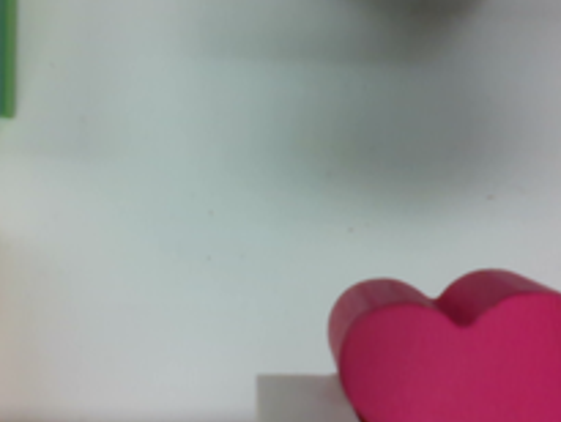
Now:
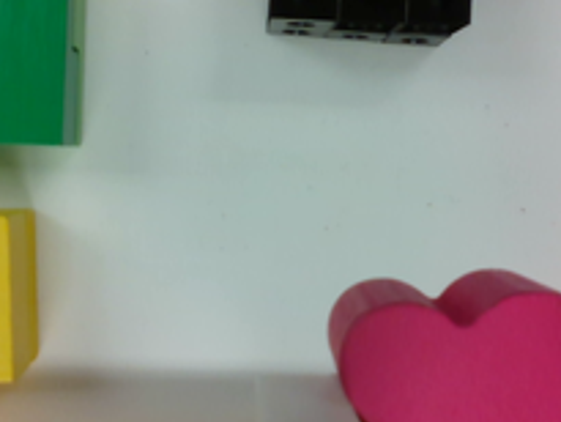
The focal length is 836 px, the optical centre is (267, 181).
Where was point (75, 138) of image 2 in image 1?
[3, 106]
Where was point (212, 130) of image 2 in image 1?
[195, 95]
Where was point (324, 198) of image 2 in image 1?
[349, 189]
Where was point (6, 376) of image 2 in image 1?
out of view
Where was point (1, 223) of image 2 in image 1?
out of view
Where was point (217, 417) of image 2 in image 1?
out of view
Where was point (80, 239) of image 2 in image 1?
[16, 247]
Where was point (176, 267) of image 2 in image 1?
[148, 283]
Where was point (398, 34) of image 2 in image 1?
out of view
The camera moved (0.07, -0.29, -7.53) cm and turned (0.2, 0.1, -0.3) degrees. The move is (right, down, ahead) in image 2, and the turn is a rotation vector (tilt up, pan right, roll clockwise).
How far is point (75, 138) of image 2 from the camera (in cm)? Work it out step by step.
Match in image 1: (3, 106)
Lens distortion: small
Corrected for the turn = (3, 106) rotated by (-0.2, -0.1, 0.3) degrees = (2, 108)
Parallax in x = 2 - 75 = -73 px
Pixels from centre = 2 - 267 = -265 px
Depth = (focal length × move right - pixels from centre × move ahead) / parallax = (836 × 0.07 - (-265) × (-7.53)) / (-73) = (58.52 - 1995.45) / (-73) = -1936.93 / (-73) = 26.5 cm
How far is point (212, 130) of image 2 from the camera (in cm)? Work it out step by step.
Match in image 1: (195, 95)
Lens distortion: small
Corrected for the turn = (195, 95) rotated by (-0.2, -0.1, 0.3) degrees = (194, 98)
Parallax in y = 98 - 130 = -32 px
Pixels from centre = 98 - 181 = -83 px
Depth = (focal length × move down - pixels from centre × move ahead) / parallax = (836 × (-0.29) - (-83) × (-7.53)) / (-32) = (-242.44 - 624.99) / (-32) = -867.43 / (-32) = 27.1 cm
